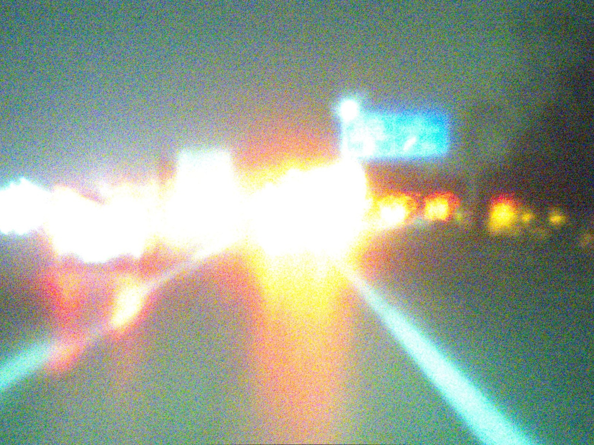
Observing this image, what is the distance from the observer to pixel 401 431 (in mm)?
8597

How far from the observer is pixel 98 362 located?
12.0 metres

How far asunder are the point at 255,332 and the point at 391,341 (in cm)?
161

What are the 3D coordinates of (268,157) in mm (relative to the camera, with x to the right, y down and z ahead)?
(-1294, -2959, 58205)

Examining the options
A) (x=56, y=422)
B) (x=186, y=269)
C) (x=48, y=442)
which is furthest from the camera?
(x=186, y=269)

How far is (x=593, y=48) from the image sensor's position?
4512 centimetres

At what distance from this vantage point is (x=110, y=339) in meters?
13.5

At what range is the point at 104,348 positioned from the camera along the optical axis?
42.0ft

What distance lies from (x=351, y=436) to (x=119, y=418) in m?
1.70

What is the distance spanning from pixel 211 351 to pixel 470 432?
4712mm

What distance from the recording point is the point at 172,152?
5816 cm

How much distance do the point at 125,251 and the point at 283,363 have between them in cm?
1543

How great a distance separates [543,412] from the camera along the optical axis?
916cm

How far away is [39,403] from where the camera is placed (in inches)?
378

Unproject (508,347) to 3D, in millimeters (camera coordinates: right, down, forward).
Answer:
(2209, 1301, 13296)

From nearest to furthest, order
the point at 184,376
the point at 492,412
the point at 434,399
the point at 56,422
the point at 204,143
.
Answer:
the point at 56,422 → the point at 492,412 → the point at 434,399 → the point at 184,376 → the point at 204,143

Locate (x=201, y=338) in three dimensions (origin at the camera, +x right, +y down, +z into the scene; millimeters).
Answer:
(-1067, 1291, 14206)

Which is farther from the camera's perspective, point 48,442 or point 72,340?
point 72,340

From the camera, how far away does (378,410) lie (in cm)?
934

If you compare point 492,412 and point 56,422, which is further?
point 492,412

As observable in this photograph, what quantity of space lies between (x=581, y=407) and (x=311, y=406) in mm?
1990

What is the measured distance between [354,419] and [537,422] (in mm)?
1304

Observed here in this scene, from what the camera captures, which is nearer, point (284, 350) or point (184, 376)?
point (184, 376)
